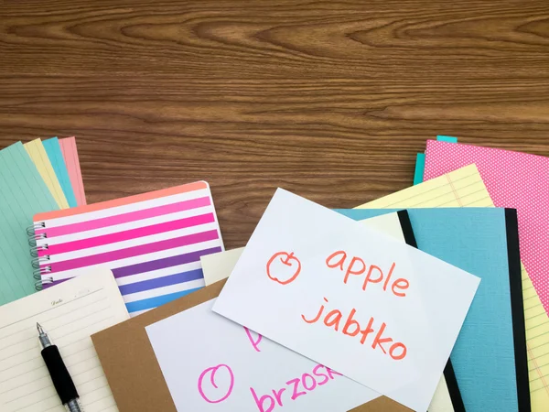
Measured point to point, the pink paper sheet located at (x=73, y=168) and the spiral notebook located at (x=133, y=243) are 63 mm apart.
The camera is separated from the spiral notebook located at (x=133, y=243) by 526 mm.
The depth of the pink paper sheet located at (x=73, y=168) is 542 mm.
